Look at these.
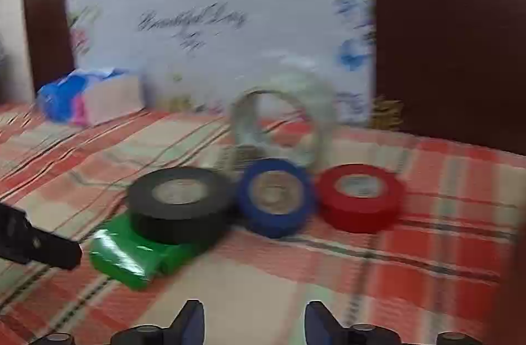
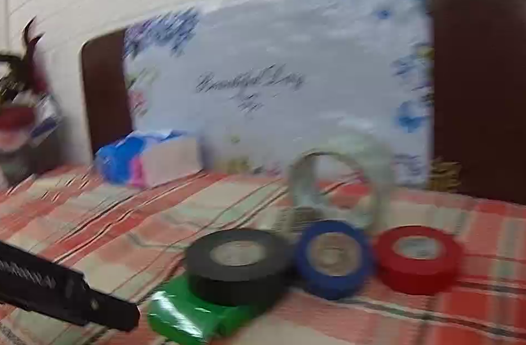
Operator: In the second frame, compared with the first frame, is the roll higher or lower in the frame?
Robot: lower
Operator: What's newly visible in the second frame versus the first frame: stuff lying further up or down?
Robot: up
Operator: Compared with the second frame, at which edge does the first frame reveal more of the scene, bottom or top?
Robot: bottom
